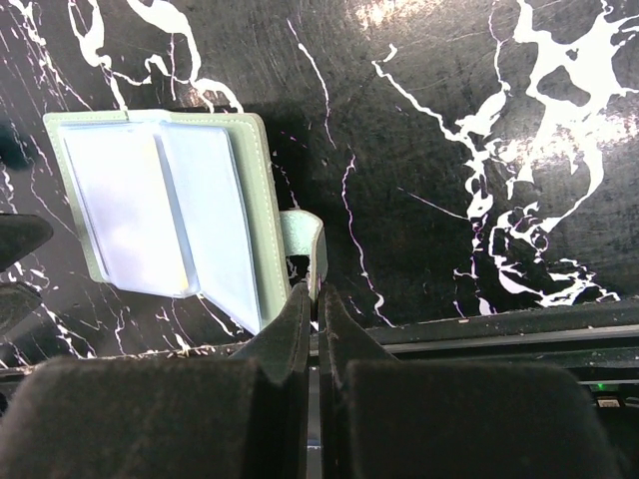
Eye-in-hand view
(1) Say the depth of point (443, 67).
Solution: 14.5cm
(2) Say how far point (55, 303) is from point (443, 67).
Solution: 30.6cm
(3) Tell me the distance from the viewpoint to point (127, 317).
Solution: 26.9cm
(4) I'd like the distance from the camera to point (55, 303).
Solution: 29.1cm
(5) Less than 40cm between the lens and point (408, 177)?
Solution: yes
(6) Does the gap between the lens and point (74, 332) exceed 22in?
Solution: no
